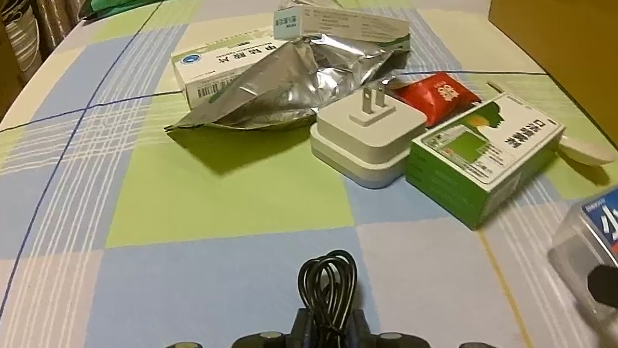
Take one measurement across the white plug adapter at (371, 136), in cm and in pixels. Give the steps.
Actual size ≈ 6.1 cm
Edges: (322, 108), (406, 157)
Size in the image = √((406 - 322)² + (157 - 108)²) = 97 px
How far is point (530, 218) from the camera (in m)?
0.217
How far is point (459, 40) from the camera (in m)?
0.384
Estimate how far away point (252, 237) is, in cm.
20.6
